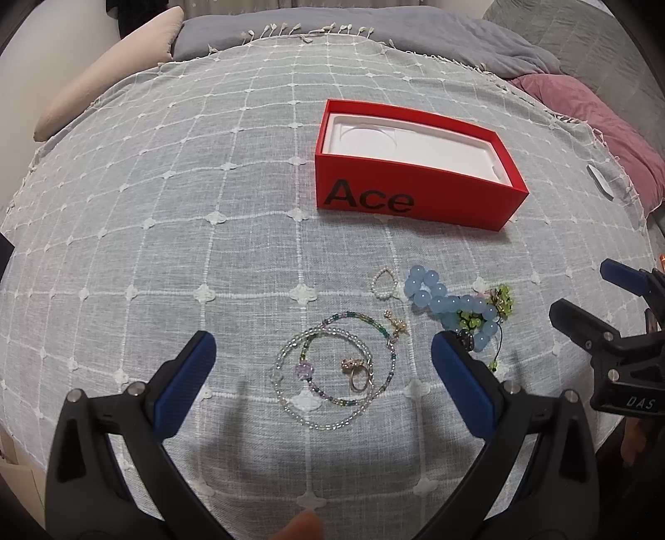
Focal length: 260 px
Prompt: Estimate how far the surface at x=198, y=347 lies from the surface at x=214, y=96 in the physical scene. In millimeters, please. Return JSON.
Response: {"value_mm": 413}

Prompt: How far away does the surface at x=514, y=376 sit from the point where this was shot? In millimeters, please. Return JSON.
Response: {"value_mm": 137}

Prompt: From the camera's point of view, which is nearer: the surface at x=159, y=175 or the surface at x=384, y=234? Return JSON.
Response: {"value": "surface at x=384, y=234"}

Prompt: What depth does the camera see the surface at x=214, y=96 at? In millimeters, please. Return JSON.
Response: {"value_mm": 335}

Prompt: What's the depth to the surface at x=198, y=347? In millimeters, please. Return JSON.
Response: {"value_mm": 95}

